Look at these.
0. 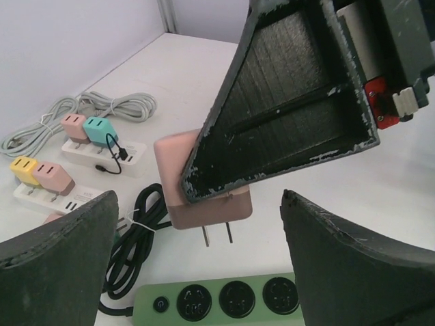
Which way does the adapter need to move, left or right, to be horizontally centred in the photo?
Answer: right
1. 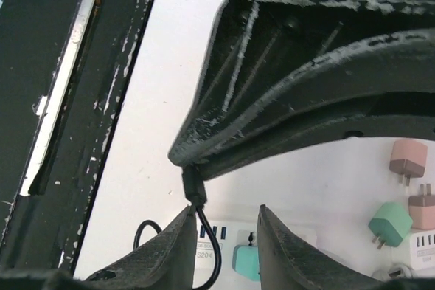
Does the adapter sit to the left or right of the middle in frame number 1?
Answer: right
